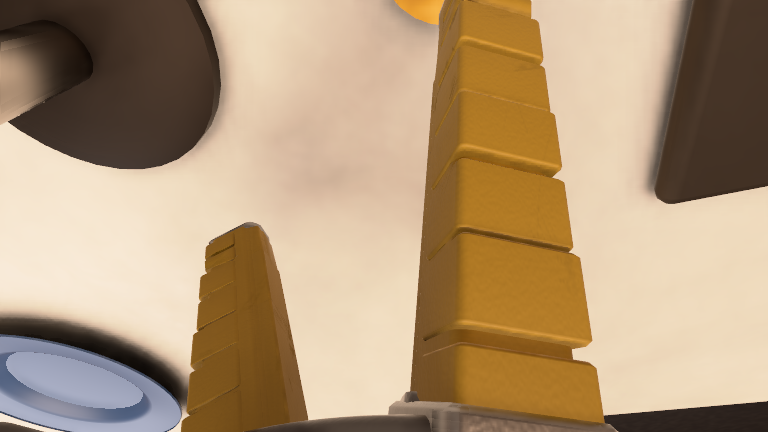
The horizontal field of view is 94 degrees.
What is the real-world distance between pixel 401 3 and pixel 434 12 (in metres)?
0.01

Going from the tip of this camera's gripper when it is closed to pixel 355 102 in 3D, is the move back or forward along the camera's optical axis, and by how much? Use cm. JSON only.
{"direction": "forward", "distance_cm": 2.8}

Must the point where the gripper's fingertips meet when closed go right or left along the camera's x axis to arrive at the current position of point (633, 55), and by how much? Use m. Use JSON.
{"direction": "right", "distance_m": 0.097}

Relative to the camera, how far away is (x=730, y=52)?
137mm

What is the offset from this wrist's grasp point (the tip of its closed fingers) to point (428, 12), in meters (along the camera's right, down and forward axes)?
(0.009, -0.069, -0.007)

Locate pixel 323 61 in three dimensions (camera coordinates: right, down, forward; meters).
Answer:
(-0.026, -0.067, 0.157)

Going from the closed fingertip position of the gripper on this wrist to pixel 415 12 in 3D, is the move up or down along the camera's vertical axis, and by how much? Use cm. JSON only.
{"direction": "up", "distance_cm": 6.9}

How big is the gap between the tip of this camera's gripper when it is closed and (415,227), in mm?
78

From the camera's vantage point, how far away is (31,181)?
0.664 feet

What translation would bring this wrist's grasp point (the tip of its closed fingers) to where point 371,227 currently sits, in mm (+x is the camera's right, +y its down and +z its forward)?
(-15, 14, 77)

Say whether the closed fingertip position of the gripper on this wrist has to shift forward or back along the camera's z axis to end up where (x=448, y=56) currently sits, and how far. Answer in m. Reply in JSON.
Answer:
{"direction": "back", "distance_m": 0.069}

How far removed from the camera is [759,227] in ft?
0.69

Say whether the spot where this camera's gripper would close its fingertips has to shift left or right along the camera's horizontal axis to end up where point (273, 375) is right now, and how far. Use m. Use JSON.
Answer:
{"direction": "left", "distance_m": 0.035}

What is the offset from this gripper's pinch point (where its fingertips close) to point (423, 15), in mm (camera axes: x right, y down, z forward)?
(7, -68, -7)

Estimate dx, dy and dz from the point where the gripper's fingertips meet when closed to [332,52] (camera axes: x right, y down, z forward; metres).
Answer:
(-0.030, -0.063, 0.014)

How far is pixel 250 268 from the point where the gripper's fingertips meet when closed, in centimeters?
6.1

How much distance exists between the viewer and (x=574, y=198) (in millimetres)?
200

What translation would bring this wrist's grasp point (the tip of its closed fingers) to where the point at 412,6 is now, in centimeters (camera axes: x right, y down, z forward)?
(0.3, -7.0, -0.8)
